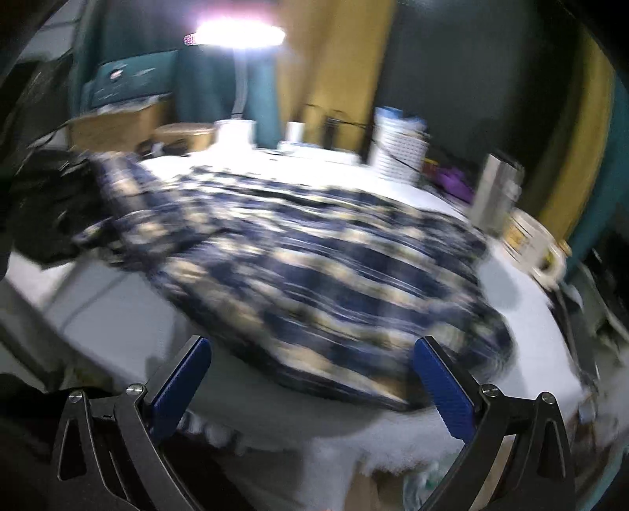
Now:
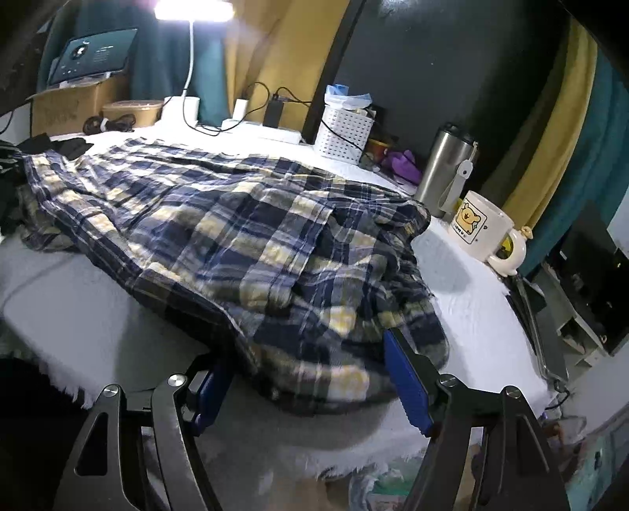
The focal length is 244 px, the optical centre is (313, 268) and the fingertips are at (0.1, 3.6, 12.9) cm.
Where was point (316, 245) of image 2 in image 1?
[424, 288]
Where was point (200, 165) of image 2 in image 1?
[283, 198]
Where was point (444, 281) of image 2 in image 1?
[502, 300]
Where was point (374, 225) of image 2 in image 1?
[459, 266]
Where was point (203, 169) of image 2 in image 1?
[290, 203]
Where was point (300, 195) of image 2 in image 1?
[402, 243]
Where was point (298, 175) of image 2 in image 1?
[379, 209]
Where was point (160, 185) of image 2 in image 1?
[260, 225]
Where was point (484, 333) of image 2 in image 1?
[533, 344]
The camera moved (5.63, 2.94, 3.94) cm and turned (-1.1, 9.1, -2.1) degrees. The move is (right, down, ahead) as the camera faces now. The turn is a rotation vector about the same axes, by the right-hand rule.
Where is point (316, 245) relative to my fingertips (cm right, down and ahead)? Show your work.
Match in image 1: (424, 288)
Lens distortion: too large to triangulate
Depth by eye ≈ 13.9 cm
Right of the camera = (x - centre x) * depth / focal length = (316 - 313) * 13.9 / 244 = 0.2 cm
Down from the camera = (y - centre y) * depth / focal length = (245 - 268) * 13.9 / 244 = -1.3 cm
Offset = (right, down, depth) - fingertips = (0.2, -1.3, 13.9) - (0.1, 3.6, 12.9) = (0.1, -4.9, 1.0) cm
Between the fingers? no
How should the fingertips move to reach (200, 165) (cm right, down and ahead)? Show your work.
Match in image 1: (283, 198)
Lens distortion: too large to triangulate
Depth by eye ≈ 26.3 cm
Right of the camera ≈ -14.2 cm
Down from the camera ≈ -13.0 cm
Offset = (right, down, depth) - fingertips = (-14.2, -13.0, 26.3) - (0.1, 3.6, 12.9) = (-14.3, -16.6, 13.4) cm
Between the fingers? no
